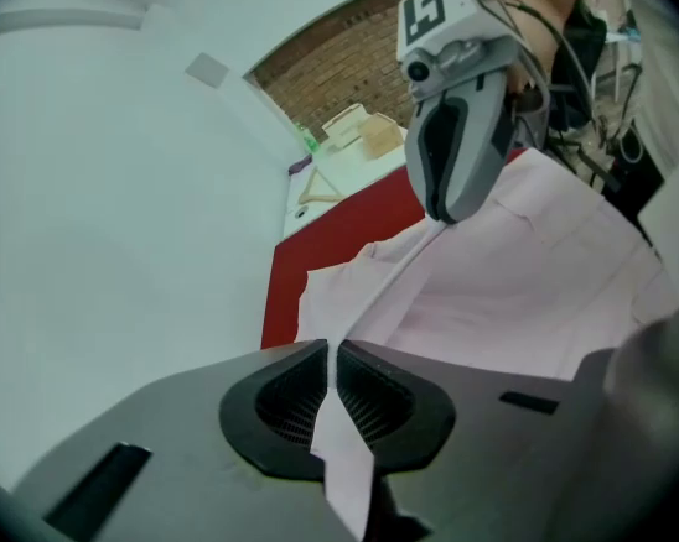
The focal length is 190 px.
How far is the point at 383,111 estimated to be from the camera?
3.480 feet

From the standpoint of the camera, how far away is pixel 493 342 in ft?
0.672

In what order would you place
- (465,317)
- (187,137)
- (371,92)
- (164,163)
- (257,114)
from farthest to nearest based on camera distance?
(371,92)
(257,114)
(187,137)
(164,163)
(465,317)

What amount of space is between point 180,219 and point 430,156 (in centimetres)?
52.6

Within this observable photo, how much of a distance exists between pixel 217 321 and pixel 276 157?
104.7 cm

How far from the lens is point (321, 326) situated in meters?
0.365

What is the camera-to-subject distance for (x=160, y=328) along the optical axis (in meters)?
0.259

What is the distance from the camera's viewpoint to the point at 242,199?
59.8 cm

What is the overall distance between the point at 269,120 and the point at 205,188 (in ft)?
2.527

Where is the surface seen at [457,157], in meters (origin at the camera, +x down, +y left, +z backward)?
(-0.064, -0.070, -0.087)

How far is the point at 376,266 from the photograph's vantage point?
1.190 ft

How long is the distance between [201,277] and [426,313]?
46.5 centimetres

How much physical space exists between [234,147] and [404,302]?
0.906 metres

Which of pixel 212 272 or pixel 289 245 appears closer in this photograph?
pixel 212 272

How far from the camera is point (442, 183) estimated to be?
0.323ft

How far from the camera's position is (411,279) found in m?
0.301

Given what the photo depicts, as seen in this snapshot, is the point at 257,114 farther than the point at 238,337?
Yes

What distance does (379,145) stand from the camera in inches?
21.08

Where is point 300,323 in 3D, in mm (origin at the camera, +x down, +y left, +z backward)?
(115, 83, -395)

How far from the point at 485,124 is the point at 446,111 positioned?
48mm

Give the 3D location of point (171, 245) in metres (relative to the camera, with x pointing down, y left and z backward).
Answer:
(-0.049, 0.377, -0.329)

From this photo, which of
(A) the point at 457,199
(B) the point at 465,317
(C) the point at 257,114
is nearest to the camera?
(A) the point at 457,199

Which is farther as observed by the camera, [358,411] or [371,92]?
[371,92]
